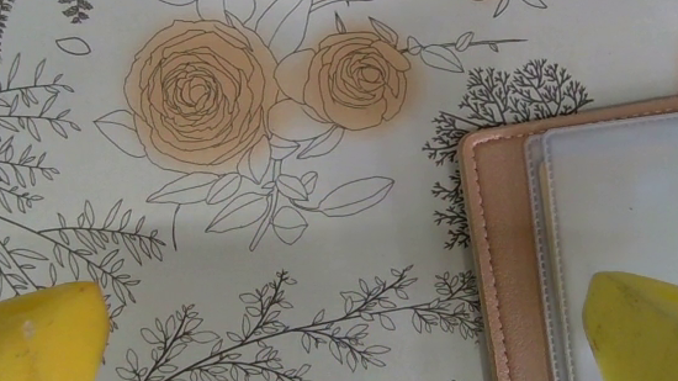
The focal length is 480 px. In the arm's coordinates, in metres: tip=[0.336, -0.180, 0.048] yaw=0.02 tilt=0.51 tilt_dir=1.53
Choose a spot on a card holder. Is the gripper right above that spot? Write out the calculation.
Card holder: at (629, 192)
Where the gripper would land: (340, 262)
Error right in the picture ≈ 0.077 m
Error up in the picture ≈ 0.017 m
Picture right, in the arm's axes = (cos(yaw), sin(yaw)) = (cos(0.02), sin(0.02)) = (1.000, 0.020)
Picture up, in the arm's axes = (-sin(yaw), cos(yaw)) = (-0.020, 1.000)
Move = error right × picture right + error up × picture up = 0.077 × (1.000, 0.020) + 0.017 × (-0.020, 1.000) = (0.077, 0.019) m
Target = tip + move = (0.336, -0.180) + (0.077, 0.019) = (0.413, -0.161) m
Length of the move = √(0.077² + 0.019²) = 0.079 m
Lined up (within 0.02 m)? 0.079 ≥ 0.02, so no
